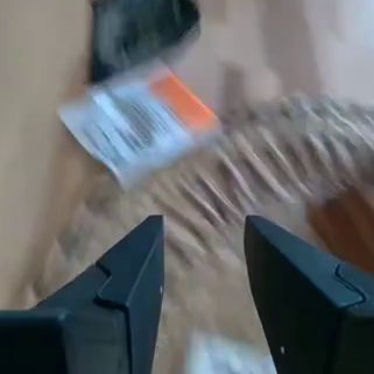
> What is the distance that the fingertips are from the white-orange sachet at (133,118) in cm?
approx. 14.3 cm
